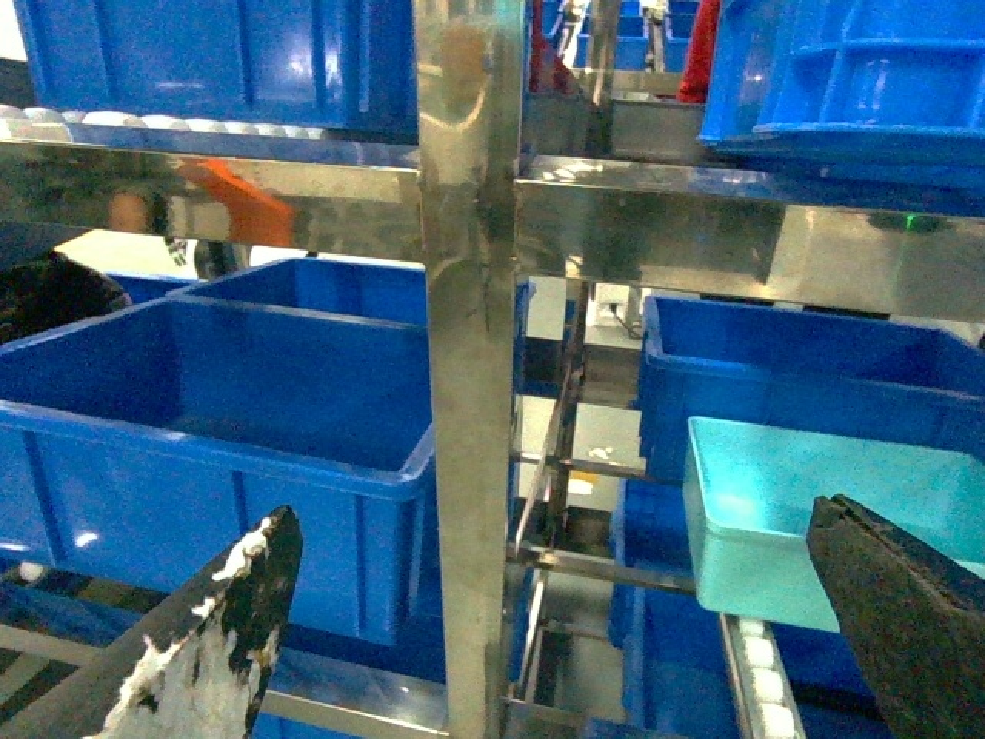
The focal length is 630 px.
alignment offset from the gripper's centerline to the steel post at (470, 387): left 2.3 cm, then down 7.8 cm
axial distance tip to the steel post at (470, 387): 17.1 cm
